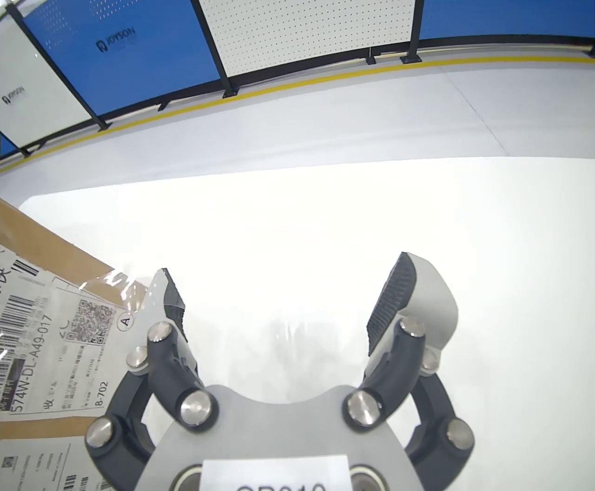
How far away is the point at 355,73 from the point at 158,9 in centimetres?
148.7

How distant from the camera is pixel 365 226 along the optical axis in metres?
0.228

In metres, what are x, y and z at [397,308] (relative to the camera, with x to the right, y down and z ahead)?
(0.039, 0.023, 0.080)

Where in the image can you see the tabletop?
(325, 208)

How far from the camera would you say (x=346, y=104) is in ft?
4.881

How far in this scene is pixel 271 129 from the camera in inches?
59.77

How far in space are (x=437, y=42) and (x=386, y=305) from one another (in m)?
2.395

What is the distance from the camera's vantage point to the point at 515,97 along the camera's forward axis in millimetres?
1203

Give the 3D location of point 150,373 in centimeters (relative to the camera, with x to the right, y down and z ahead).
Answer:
(-4.3, 4.0, 6.9)

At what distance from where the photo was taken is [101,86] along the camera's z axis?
1.837m

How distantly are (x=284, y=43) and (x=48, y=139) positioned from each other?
9.360ft

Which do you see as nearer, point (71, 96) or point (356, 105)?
point (356, 105)

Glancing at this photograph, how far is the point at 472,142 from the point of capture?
109.5cm

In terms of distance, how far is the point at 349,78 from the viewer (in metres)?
1.652

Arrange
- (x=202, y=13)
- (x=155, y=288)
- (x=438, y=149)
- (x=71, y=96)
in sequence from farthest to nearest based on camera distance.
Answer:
(x=71, y=96), (x=202, y=13), (x=438, y=149), (x=155, y=288)

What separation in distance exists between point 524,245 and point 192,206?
367mm

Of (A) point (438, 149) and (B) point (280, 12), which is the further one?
(B) point (280, 12)

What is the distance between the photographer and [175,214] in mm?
306
